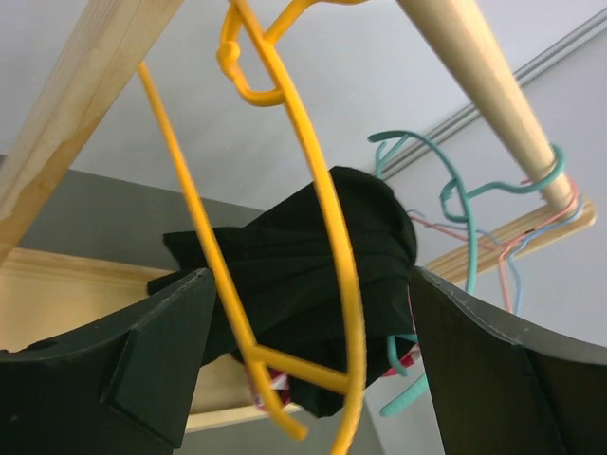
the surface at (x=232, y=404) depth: 612 mm
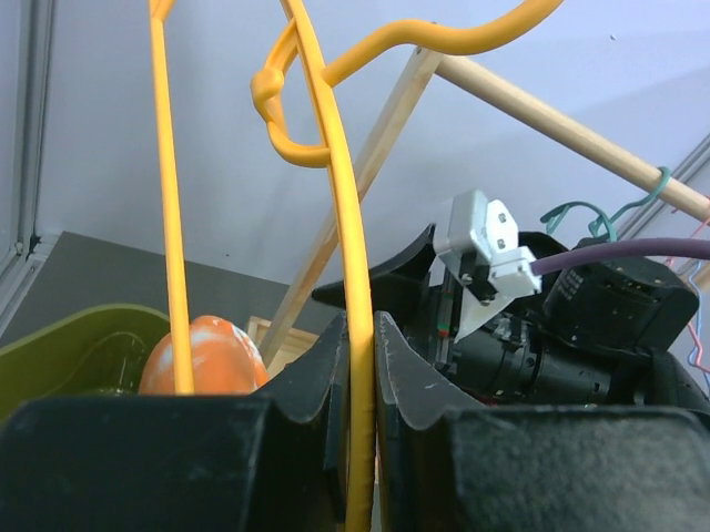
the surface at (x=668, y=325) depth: 256 mm
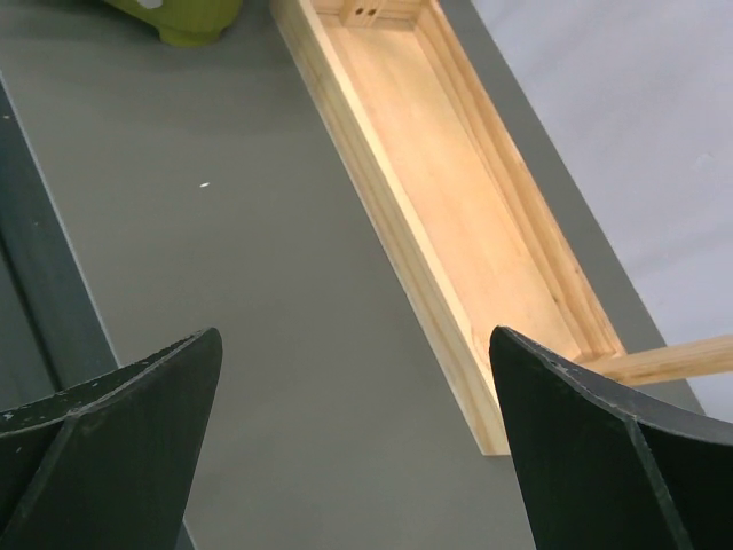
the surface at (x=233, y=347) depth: 373 mm
